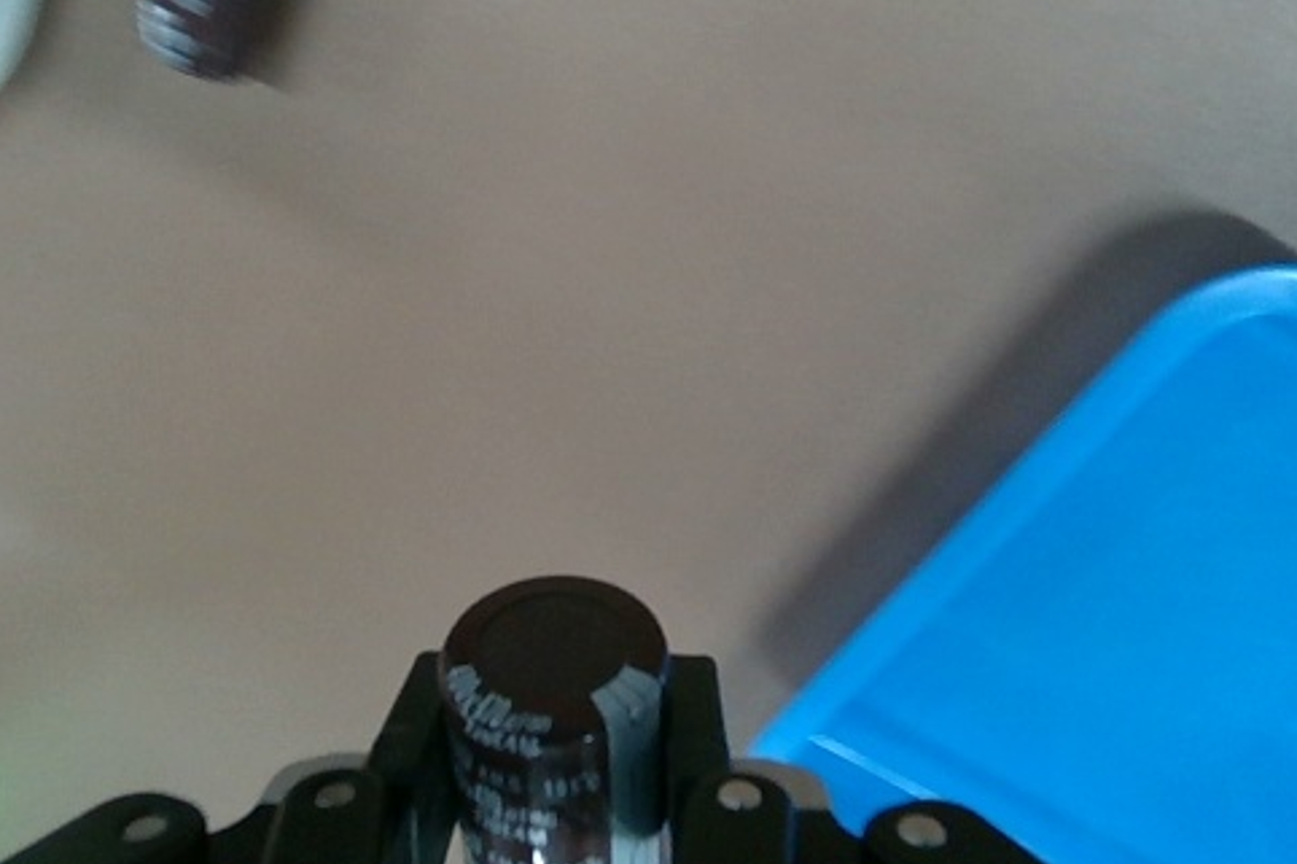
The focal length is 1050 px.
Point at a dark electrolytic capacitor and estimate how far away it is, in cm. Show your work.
Position in the image: (544, 789)
Edge pixels: (452, 785), (663, 756)
Apparent span = sqrt((663 - 452)**2 + (785 - 756)**2) = 213 px
Physical span ~ 2.8 cm
Distance from the camera = focal length * physical span / apparent span = 1050 * 2.8 / 213 = 13.8 cm
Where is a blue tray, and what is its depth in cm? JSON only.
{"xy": [1212, 617], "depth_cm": 35.3}
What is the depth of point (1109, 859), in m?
0.409
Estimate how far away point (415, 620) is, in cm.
39.9
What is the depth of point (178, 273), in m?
0.344
